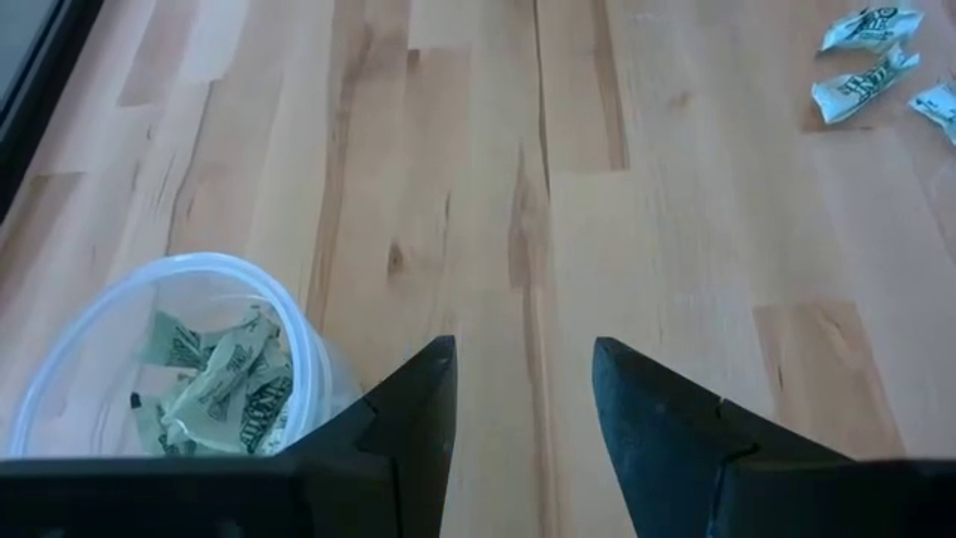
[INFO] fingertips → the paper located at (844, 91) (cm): 24.5
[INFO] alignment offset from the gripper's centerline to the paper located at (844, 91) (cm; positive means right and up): (17.3, 5.9)
